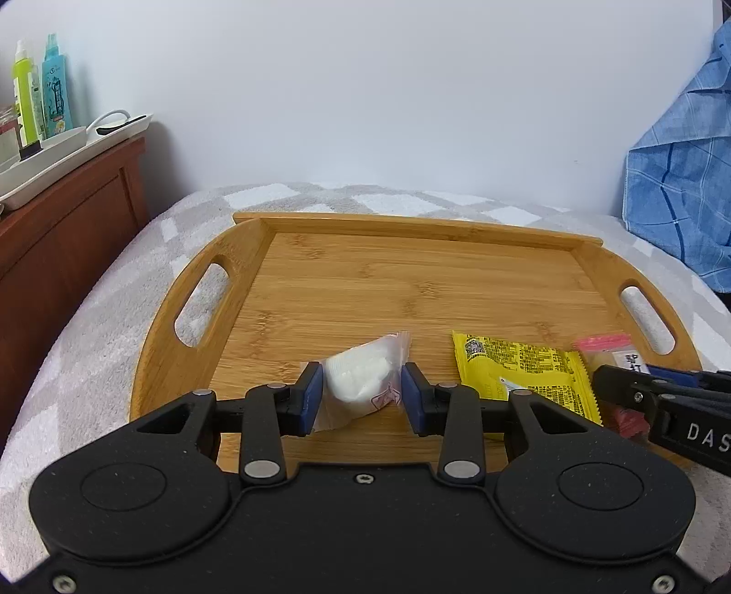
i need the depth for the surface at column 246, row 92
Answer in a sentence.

From where the picture was taken, the surface at column 246, row 92 is about 42.2 centimetres away.

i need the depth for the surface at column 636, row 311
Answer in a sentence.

From where the picture was taken, the surface at column 636, row 311 is about 22.9 centimetres away.

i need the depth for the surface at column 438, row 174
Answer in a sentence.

From where the picture was taken, the surface at column 438, row 174 is about 50.7 centimetres away.

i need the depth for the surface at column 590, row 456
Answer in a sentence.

From where the picture was taken, the surface at column 590, row 456 is about 5.5 centimetres away.

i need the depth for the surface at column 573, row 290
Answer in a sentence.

From where the picture was taken, the surface at column 573, row 290 is about 25.9 centimetres away.

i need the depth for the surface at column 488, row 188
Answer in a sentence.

From where the picture was taken, the surface at column 488, row 188 is about 51.8 centimetres away.

